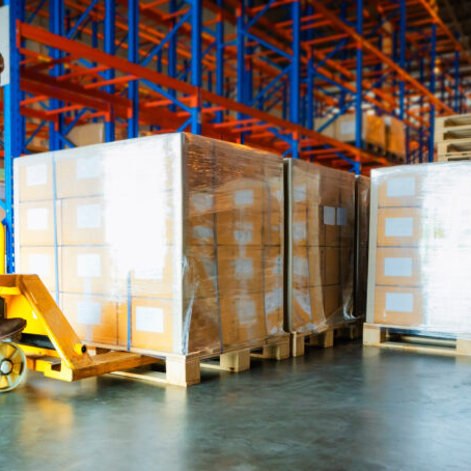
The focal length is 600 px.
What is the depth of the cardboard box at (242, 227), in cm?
373.4
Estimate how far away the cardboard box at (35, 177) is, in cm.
400.4
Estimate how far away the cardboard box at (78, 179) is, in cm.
373.0
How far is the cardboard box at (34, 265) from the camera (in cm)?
395.5
